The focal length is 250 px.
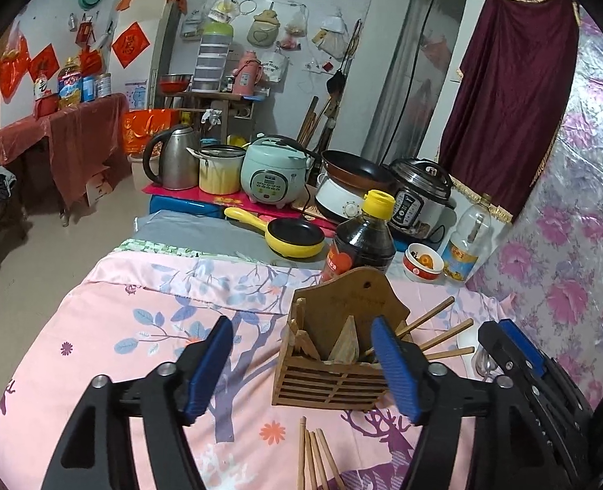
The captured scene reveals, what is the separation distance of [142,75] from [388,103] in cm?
207.8

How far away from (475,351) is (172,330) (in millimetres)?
586

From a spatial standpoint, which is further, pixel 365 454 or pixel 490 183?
pixel 490 183

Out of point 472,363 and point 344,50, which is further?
point 344,50

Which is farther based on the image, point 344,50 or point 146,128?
point 344,50

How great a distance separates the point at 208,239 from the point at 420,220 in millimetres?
675

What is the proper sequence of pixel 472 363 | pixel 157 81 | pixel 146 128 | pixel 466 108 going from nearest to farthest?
pixel 472 363, pixel 466 108, pixel 146 128, pixel 157 81

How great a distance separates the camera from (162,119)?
4.501 ft

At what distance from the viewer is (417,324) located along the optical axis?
0.253 meters

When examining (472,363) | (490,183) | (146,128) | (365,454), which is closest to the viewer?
(365,454)

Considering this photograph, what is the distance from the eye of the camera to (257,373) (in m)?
0.313

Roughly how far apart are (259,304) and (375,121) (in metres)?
1.980

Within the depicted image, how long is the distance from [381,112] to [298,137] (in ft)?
2.533

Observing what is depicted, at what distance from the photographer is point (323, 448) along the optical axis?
23.2cm

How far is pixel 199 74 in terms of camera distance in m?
1.442

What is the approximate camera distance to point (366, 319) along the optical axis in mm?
281

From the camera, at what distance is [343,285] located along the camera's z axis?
26.0 centimetres

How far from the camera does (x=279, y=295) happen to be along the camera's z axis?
1.523ft

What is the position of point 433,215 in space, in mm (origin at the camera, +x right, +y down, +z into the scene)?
(468, -108, 794)

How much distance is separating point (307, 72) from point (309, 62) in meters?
0.103

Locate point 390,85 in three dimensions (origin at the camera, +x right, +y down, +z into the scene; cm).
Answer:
(73.0, -133.9, 168.0)

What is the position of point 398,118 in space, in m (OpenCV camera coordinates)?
(0.838, -1.102, 1.850)

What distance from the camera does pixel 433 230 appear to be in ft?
2.793
